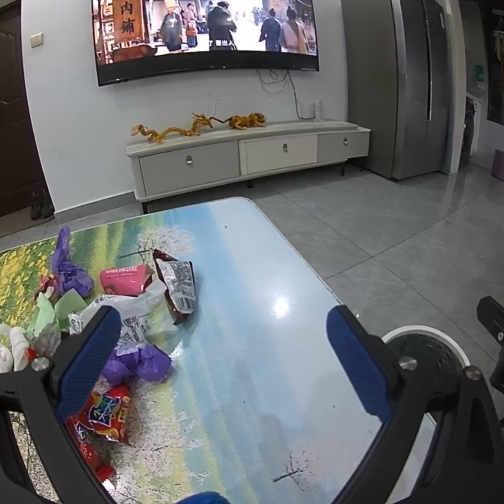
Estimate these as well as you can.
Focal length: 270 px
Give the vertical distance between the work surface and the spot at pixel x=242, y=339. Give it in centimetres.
0.0
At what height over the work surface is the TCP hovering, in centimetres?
12.9
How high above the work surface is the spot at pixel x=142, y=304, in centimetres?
4.6
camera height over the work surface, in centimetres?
22.6
